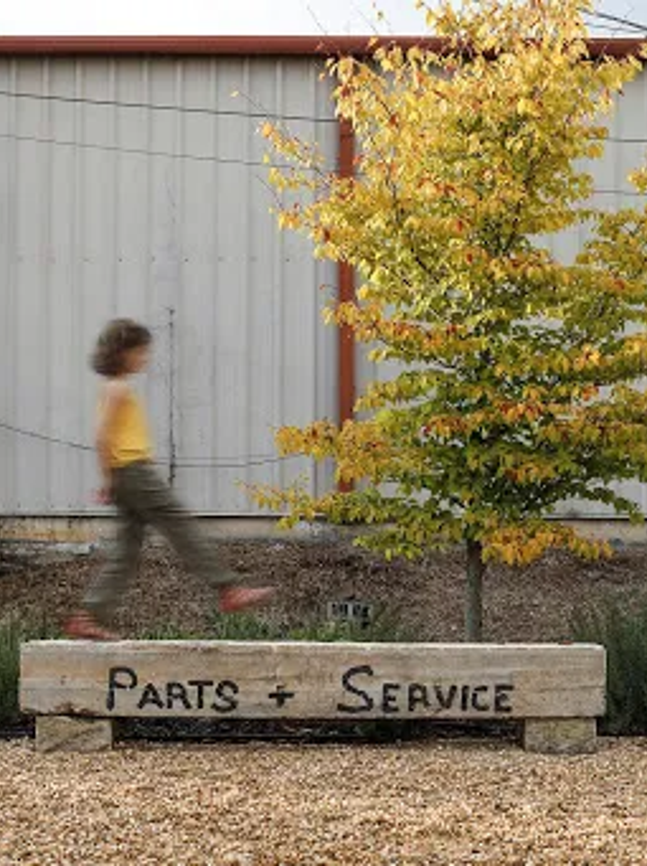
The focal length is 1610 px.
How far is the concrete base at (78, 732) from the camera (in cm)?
662.5
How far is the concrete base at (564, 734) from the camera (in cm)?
672.3
